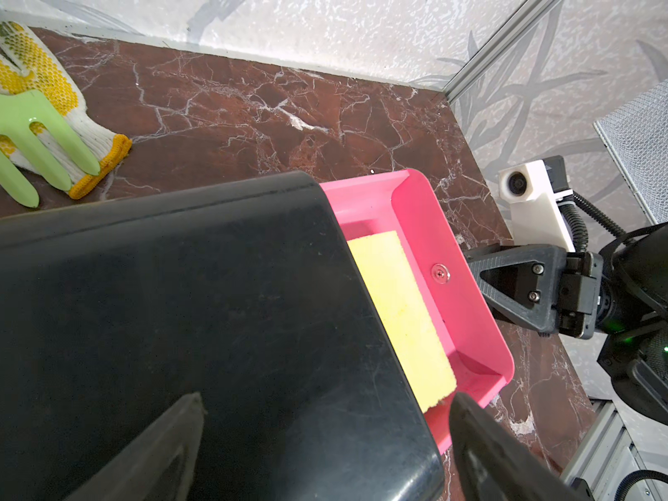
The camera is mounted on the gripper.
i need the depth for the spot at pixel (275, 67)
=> 43.3 cm
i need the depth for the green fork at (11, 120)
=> 23.4 cm
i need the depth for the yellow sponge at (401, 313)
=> 22.9 cm
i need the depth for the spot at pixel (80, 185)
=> 25.0 cm
